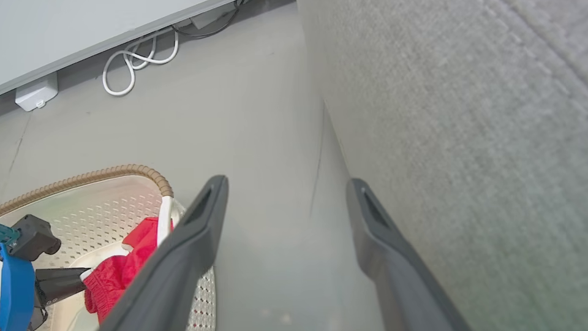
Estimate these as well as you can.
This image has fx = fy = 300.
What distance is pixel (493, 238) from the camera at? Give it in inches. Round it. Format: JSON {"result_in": 3}
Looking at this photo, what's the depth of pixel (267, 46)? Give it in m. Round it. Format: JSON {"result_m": 0.62}
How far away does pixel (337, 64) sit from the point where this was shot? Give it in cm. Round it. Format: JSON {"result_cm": 20}
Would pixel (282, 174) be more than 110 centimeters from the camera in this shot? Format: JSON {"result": false}
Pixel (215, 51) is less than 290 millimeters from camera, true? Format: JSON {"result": false}
